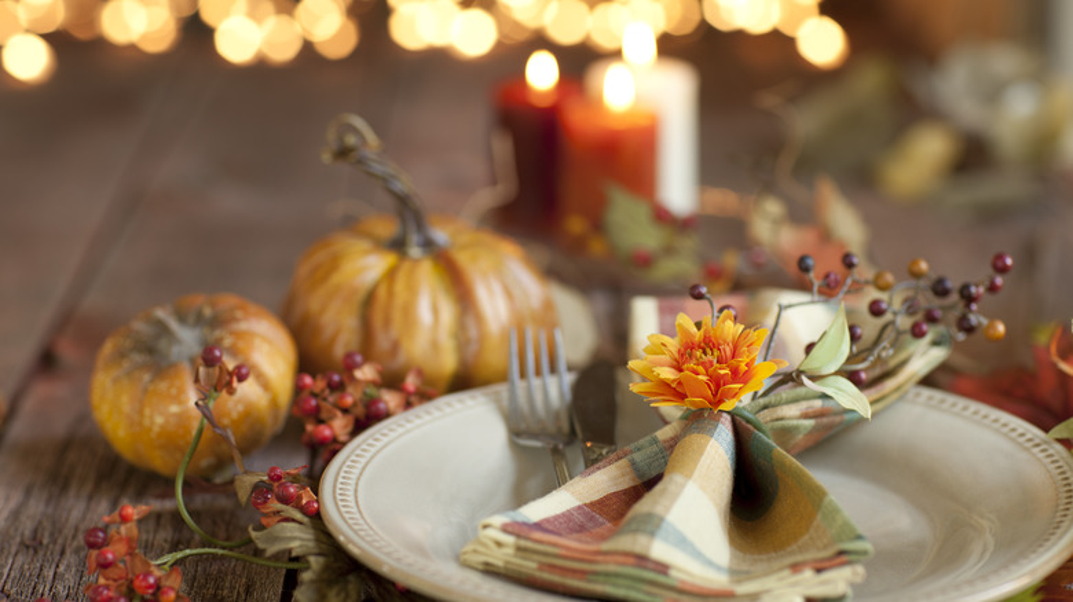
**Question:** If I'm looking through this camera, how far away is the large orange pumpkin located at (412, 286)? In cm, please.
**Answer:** The large orange pumpkin located at (412, 286) sits about 78.9 centimetres away.

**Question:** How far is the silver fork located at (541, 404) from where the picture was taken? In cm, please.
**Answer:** Its depth is about 72.5 centimetres.

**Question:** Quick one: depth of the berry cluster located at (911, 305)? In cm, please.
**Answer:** The berry cluster located at (911, 305) sits about 70.5 centimetres away.

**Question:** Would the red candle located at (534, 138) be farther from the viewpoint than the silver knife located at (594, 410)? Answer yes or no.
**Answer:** yes

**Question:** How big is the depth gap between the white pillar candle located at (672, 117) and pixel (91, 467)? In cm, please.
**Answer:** The white pillar candle located at (672, 117) is 29.2 centimetres farther back.

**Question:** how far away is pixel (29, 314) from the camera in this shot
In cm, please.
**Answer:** That's 92.9 centimetres.

